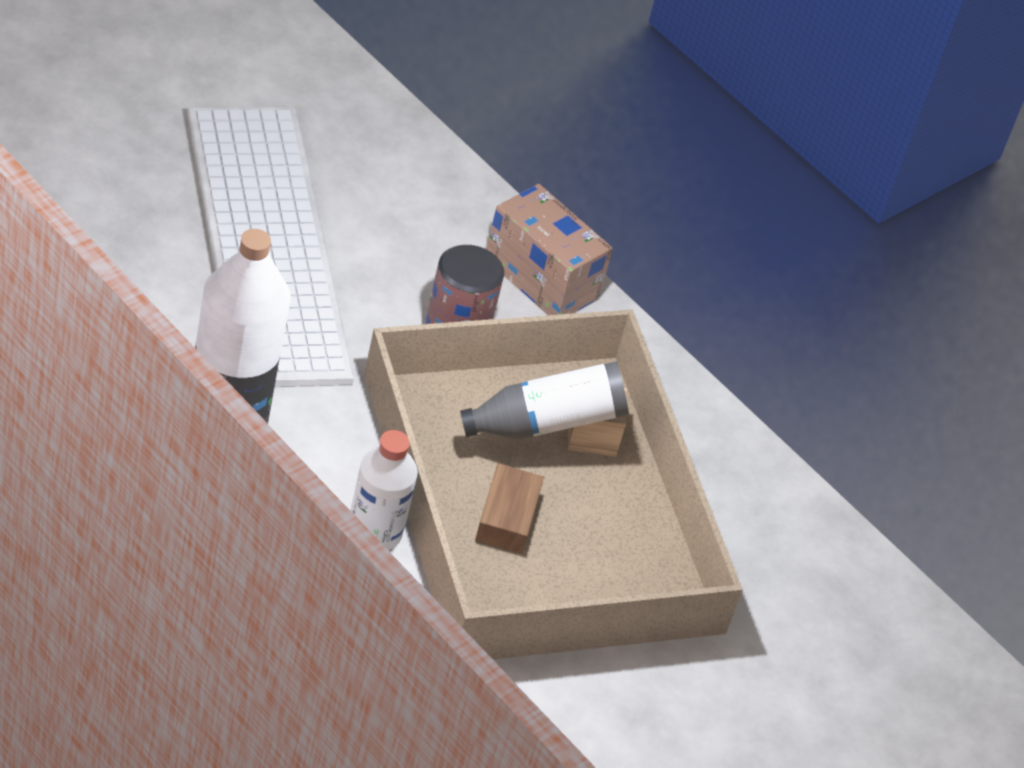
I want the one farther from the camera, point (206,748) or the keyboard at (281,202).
It's the keyboard at (281,202).
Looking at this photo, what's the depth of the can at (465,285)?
3.25 m or so.
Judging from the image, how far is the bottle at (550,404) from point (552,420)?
About 0.02 m.
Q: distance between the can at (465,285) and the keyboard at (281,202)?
0.29 m or so.
